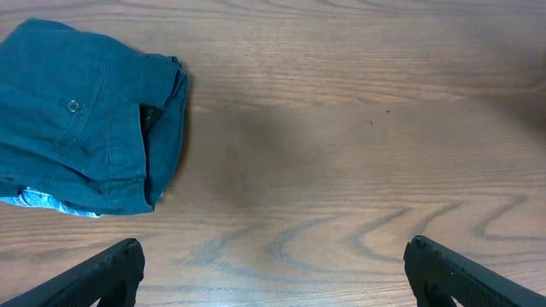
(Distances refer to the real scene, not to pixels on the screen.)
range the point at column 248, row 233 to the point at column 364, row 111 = 272 mm.
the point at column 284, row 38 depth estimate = 503 mm.
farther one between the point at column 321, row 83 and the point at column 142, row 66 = The point at column 321, row 83.
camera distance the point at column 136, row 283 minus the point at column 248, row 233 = -291 mm.
